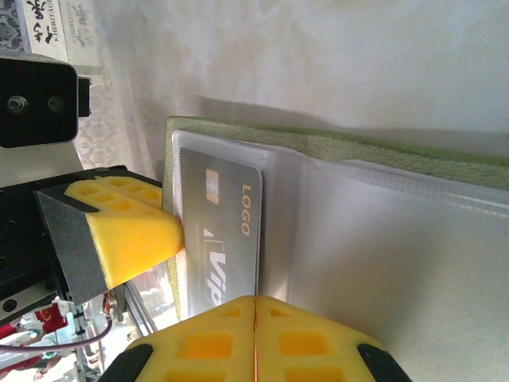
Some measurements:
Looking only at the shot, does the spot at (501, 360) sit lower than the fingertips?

Yes

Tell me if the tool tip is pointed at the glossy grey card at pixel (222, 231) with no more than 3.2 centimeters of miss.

Yes

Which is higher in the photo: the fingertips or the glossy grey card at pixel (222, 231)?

The glossy grey card at pixel (222, 231)

